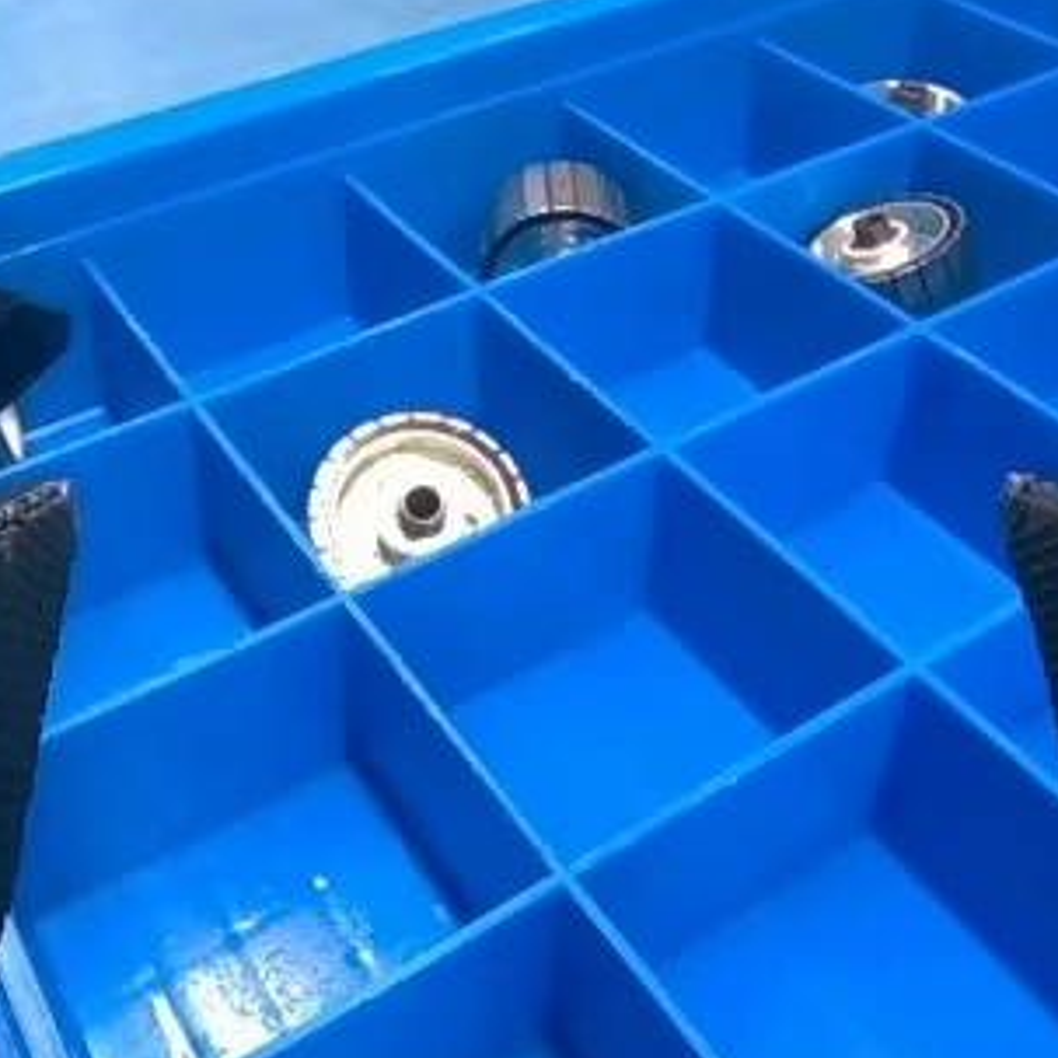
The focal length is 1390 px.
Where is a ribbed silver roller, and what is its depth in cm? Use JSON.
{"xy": [560, 204], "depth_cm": 27.4}
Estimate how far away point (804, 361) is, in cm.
27.0
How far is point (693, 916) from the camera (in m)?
0.185
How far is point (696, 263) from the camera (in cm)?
27.8
